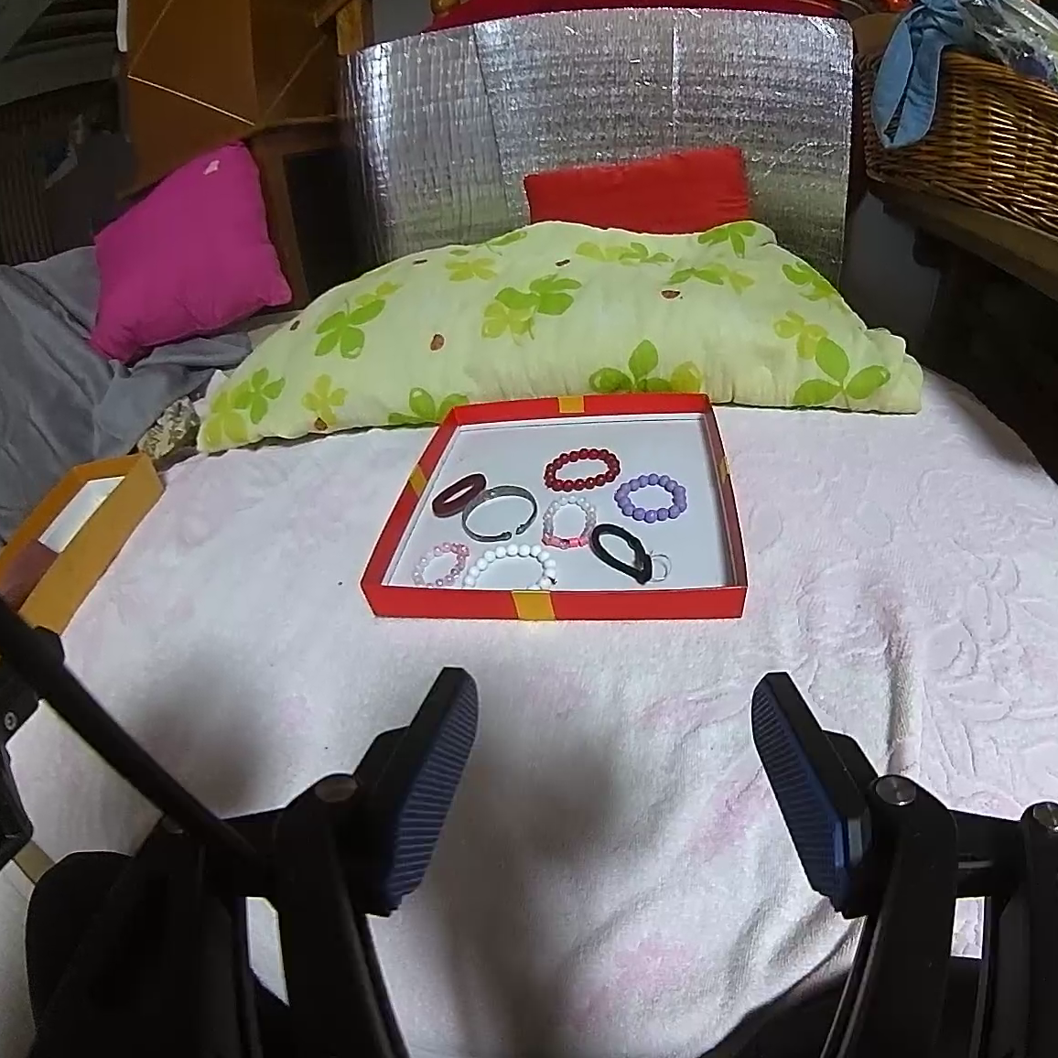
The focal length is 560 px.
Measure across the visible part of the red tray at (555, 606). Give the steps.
Real size ≈ 28.3 cm
Edges: (393, 510), (736, 507)
Size in the image = √((736 - 393)² + (510 - 507)²) = 343 px
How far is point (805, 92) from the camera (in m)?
0.750
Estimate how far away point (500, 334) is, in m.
0.567
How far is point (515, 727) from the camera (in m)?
0.314
